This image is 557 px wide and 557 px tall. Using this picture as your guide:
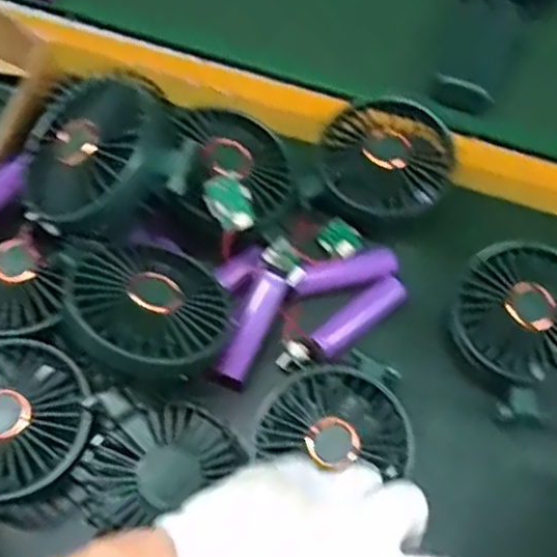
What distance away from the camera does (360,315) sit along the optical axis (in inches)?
17.47

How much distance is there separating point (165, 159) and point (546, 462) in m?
0.280

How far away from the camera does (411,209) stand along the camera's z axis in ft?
1.464

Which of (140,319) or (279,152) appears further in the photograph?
(279,152)

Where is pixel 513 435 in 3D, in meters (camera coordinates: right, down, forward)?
(0.143, 0.095, 0.433)

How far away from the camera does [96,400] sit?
0.396m

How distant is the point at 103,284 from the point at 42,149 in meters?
0.094

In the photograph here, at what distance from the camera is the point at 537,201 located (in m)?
0.476

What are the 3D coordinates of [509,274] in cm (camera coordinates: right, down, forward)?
(13.8, -0.2, 42.9)

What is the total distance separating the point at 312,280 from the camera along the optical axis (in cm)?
45.0

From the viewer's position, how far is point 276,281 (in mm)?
438

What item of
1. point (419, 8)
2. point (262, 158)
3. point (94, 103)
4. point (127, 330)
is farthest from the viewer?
point (419, 8)

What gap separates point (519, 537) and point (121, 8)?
0.518 meters

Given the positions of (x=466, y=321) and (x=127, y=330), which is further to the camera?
(x=466, y=321)

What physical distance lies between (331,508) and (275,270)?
18.1 centimetres

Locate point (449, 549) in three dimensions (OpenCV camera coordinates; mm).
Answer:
(100, 158, 415)

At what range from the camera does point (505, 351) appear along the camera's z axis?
0.407m

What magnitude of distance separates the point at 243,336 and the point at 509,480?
0.181 metres

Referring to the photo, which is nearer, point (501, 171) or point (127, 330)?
point (127, 330)

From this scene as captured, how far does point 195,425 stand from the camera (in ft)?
1.281

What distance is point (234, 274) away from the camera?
0.454m

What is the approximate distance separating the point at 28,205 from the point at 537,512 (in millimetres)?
348

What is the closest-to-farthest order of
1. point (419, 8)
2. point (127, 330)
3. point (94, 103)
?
point (127, 330) < point (94, 103) < point (419, 8)
